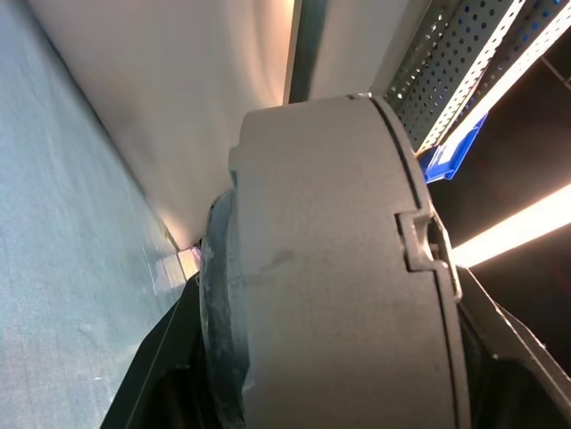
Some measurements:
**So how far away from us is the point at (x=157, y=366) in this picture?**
roughly 2.5 in

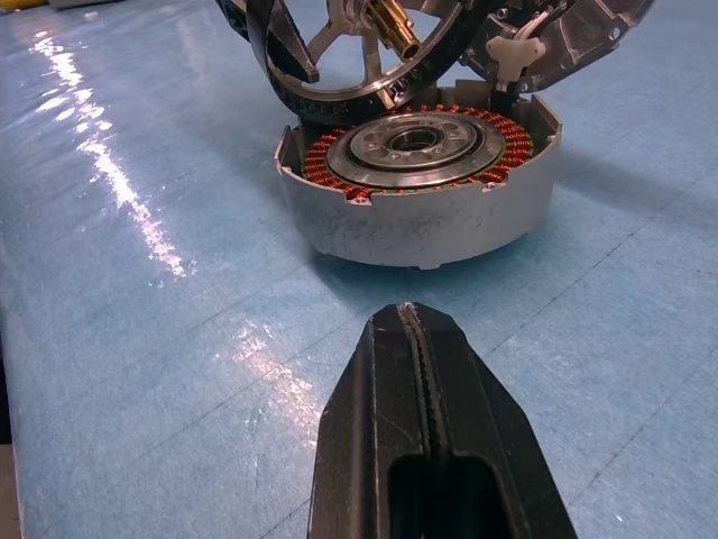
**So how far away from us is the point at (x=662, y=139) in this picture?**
roughly 7.5 in

